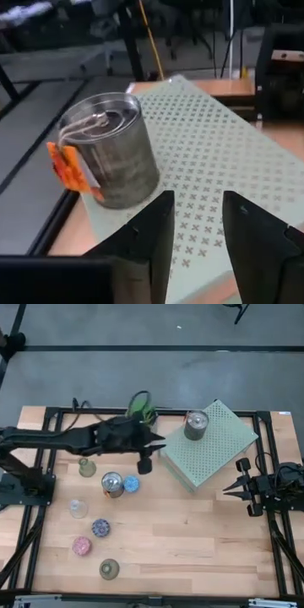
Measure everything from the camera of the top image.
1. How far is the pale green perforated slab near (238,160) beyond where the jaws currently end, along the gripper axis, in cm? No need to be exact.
Roughly 18 cm ahead of the tips.
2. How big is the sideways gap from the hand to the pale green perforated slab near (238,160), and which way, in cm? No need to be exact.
About 6 cm to the right.
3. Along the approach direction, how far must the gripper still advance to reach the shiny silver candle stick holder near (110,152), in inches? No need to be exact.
Close to 5 in.
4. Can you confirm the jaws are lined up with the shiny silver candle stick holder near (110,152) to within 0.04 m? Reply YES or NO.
NO.
